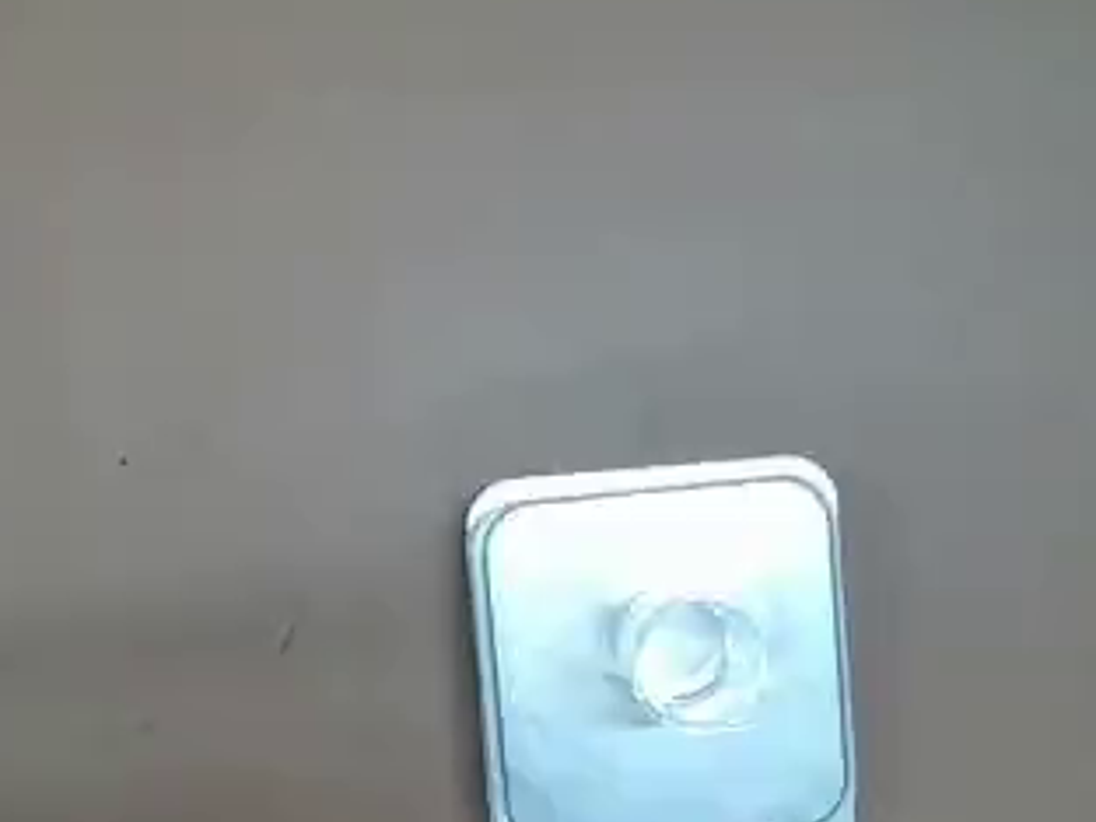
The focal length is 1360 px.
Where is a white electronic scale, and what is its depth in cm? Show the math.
Position in the image: (530, 669)
Endpoints: (482, 731), (852, 700)
Apparent size = √((852 − 482)² + (731 − 700)²) = 371 px
Physical size ≈ 14.4 cm
Distance = focal length × physical size / apparent size = 1360 × 14.4 / 371 = 52.8 cm
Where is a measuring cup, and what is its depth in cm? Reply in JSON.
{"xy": [688, 655], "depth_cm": 52.7}
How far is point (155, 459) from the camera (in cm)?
56.1
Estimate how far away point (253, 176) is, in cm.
54.9
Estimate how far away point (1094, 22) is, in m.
0.532
